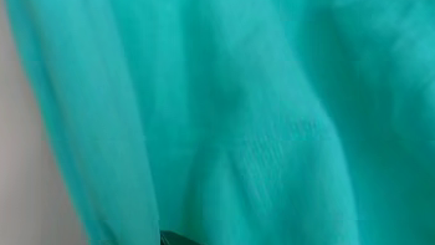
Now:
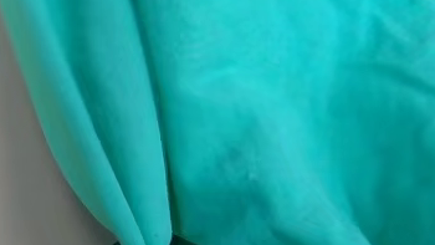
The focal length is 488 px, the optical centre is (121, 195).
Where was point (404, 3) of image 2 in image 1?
out of view
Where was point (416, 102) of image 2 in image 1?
out of view
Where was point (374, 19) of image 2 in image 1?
out of view
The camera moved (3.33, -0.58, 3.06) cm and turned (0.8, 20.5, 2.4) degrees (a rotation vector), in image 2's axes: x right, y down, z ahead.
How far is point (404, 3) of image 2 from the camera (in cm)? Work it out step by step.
In image 1: out of view, so can't triangulate
Estimated depth ≈ 11.8 cm
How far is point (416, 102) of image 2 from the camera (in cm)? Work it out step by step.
In image 1: out of view, so can't triangulate
Estimated depth ≈ 11.0 cm
